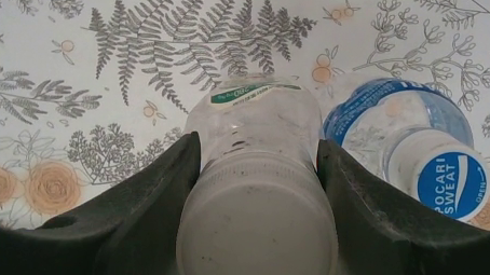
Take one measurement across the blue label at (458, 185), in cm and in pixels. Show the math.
Physical size ~ 2.4 cm
Opposite edges: (423, 168), (484, 198)
Size in pixels = sqrt((484 - 423)**2 + (198 - 168)**2) = 68 px
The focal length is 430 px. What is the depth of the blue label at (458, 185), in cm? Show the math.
Distance = focal length * physical size / size in pixels = 430 * 2.4 / 68 = 15.2 cm
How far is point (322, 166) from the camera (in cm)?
13.7
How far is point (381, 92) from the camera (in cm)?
19.3
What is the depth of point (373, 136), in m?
0.18
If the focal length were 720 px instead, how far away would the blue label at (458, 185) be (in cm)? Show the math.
Distance = focal length * physical size / size in pixels = 720 * 2.4 / 68 = 25.4 cm
